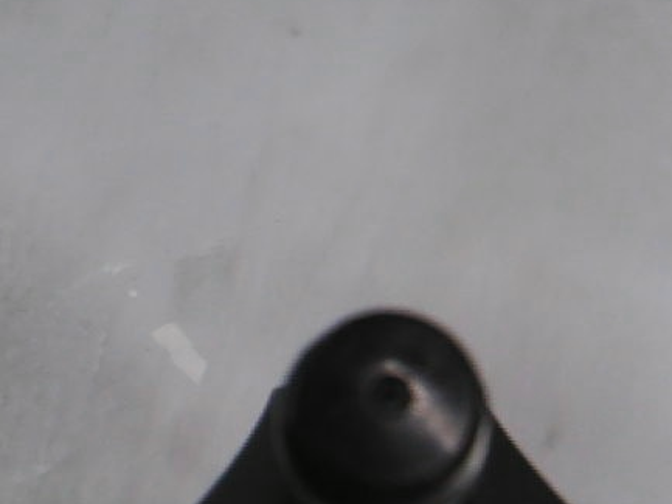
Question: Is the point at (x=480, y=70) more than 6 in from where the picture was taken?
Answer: Yes.

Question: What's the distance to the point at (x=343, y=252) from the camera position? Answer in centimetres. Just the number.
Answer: 23.5

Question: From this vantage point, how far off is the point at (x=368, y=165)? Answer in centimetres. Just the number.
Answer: 24.5

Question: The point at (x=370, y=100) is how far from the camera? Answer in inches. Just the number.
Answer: 10.0

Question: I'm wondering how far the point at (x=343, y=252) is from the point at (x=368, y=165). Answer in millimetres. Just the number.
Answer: 31

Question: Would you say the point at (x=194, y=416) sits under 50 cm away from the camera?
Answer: Yes.

